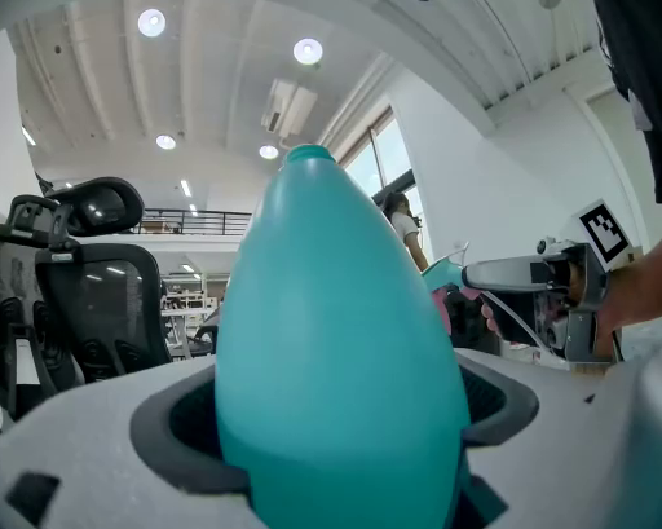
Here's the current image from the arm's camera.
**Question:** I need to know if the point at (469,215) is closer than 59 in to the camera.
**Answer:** no

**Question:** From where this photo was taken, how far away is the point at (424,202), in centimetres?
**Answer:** Roughly 255.6 cm from the viewpoint.

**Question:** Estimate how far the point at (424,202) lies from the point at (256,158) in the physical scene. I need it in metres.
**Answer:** I get 5.587 m.

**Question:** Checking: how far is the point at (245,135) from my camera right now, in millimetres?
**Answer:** Somewhere near 4794 mm.

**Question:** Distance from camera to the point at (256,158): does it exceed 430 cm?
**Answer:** yes

